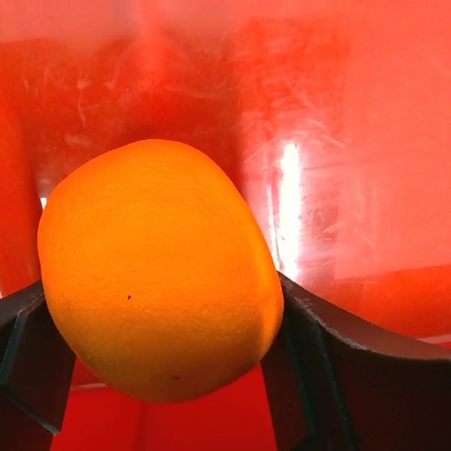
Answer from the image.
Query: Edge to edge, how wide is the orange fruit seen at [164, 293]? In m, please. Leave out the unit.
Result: 0.061
